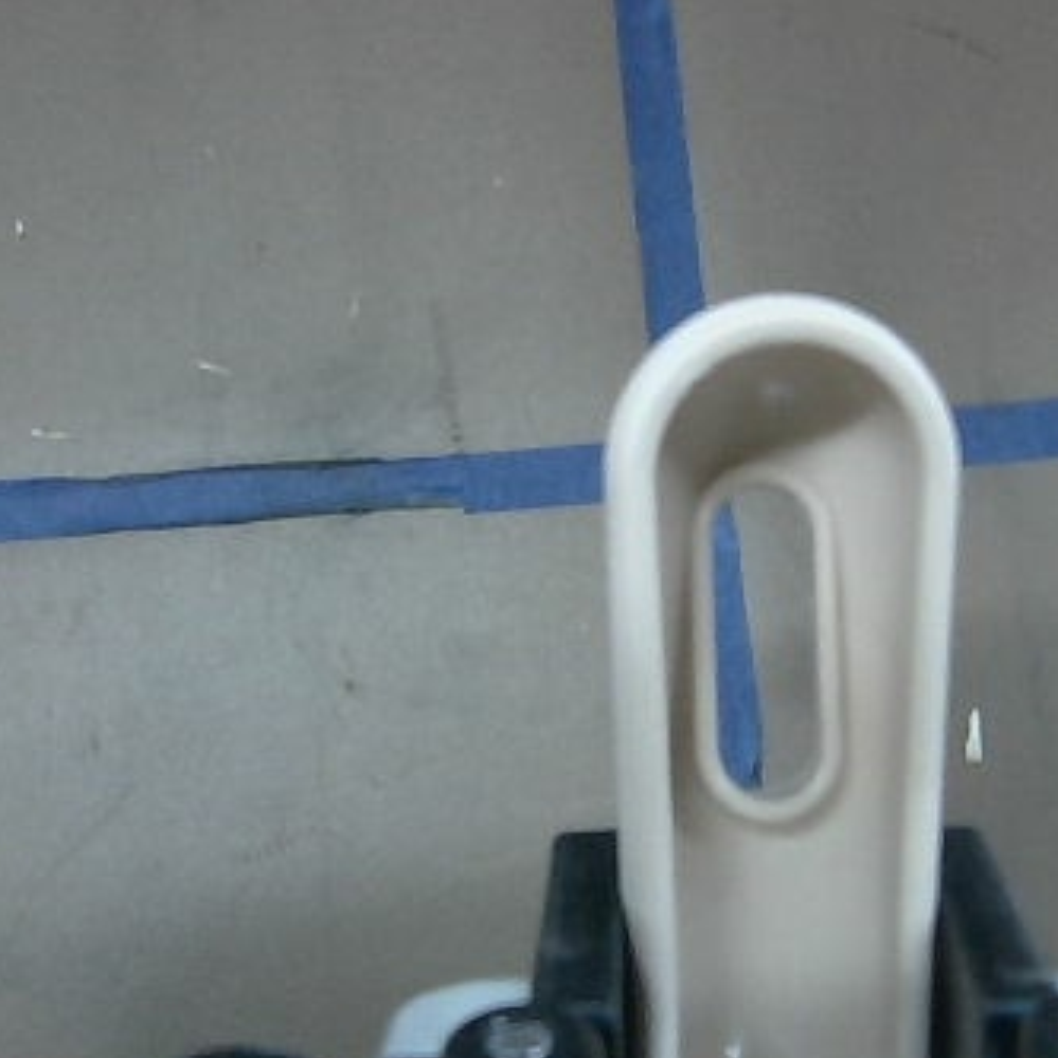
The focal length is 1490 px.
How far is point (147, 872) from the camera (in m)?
0.23
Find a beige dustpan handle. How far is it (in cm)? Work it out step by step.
Pixel: (779, 910)
Edge pixels: (621, 802), (938, 802)
Span in pixels = 938 − 621 = 317 px
Actual span ≈ 3.2 cm
Distance from the camera = focal length × actual span / span in pixels = 1490 × 3.2 / 317 = 15.0 cm
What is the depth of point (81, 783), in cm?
23.0
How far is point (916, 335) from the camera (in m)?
0.24
